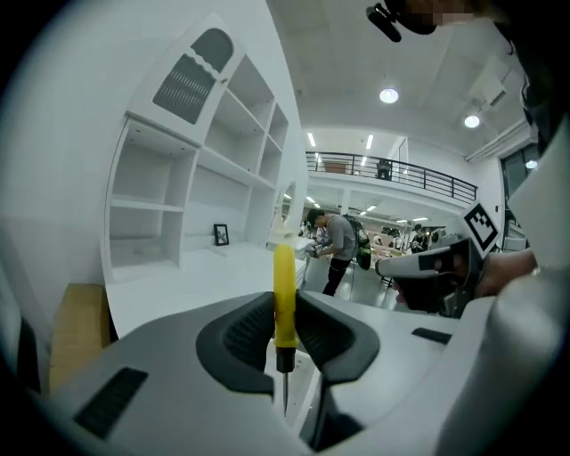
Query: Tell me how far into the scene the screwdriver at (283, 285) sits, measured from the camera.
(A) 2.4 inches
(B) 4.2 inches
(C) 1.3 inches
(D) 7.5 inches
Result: B
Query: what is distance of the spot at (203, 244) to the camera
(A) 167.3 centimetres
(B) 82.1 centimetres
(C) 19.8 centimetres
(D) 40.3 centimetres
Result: B
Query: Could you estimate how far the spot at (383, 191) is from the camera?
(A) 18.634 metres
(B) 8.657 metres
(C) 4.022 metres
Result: C
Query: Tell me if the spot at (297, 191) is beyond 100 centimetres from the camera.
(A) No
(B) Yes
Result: B
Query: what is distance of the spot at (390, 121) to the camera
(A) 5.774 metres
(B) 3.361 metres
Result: B
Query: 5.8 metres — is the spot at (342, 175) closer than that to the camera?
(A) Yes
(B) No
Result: A
